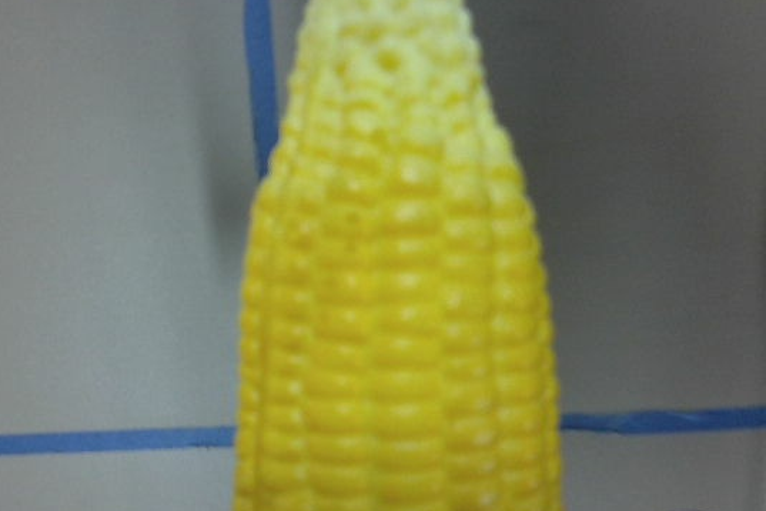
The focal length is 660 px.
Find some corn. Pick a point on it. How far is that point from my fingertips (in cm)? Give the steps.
Where the fingertips would meet: pixel (364, 494), depth ≈ 16.0 cm
Corn: pixel (400, 446), depth ≈ 9.6 cm
Forward = object depth - fingertip depth = 9.6 - 16.0 = -6.4 cm
Right of the fingertips ≈ 0.0 cm
Down from the fingertips ≈ -3.0 cm
Straight-line distance = √(forward² + right² + down²) = √((-6.4)² + 0.0² + (-3.0)²) = 7.1 cm
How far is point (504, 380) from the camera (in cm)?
9.9
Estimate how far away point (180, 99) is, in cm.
25.0
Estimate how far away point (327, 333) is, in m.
0.10
